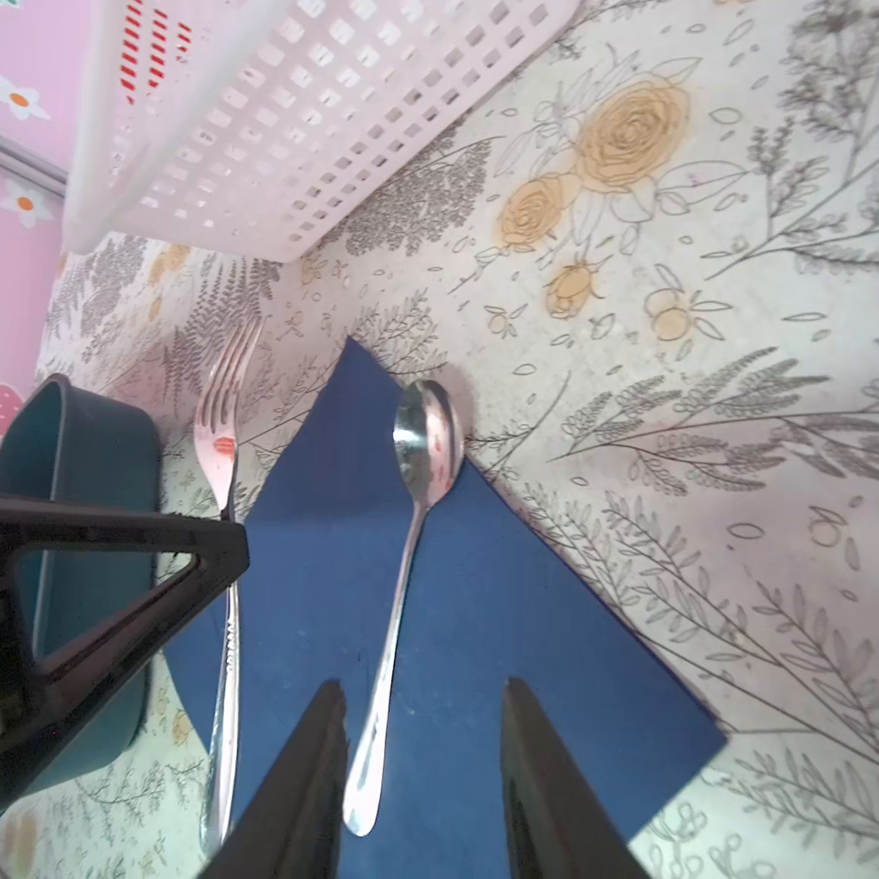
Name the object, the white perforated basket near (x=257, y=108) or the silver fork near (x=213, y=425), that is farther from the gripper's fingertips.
silver fork
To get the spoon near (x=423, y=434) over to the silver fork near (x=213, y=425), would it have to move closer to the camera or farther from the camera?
farther
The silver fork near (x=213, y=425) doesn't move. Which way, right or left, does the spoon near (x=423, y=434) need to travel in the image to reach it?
left
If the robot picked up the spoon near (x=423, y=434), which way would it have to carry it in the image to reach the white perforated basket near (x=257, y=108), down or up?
up
